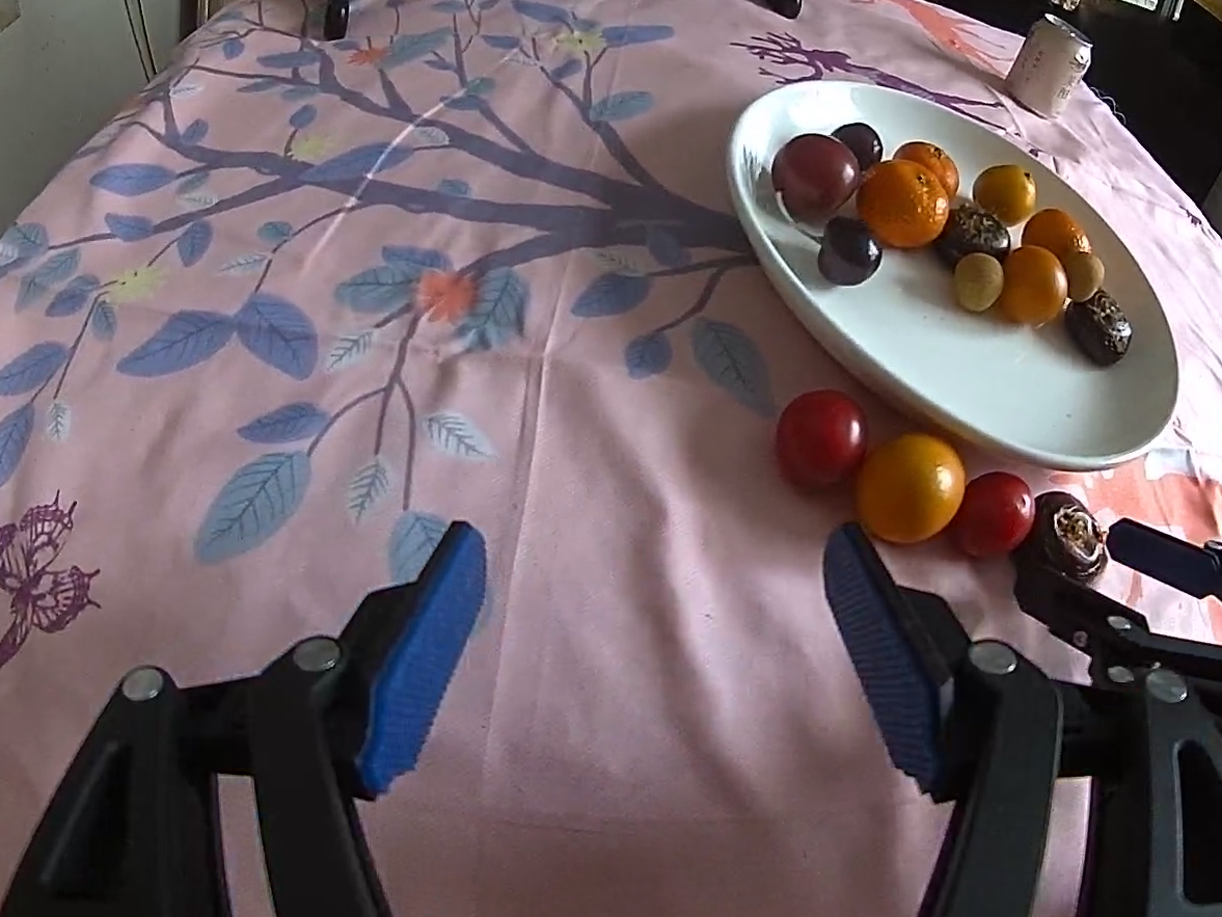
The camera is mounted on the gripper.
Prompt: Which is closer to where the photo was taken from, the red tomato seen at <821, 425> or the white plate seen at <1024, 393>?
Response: the red tomato

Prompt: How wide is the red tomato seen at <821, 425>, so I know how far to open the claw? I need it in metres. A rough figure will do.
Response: 0.03 m

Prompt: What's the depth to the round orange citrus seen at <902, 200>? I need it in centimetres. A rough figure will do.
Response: 26 cm

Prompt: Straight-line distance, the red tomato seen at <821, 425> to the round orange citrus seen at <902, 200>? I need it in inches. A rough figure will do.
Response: 5 in

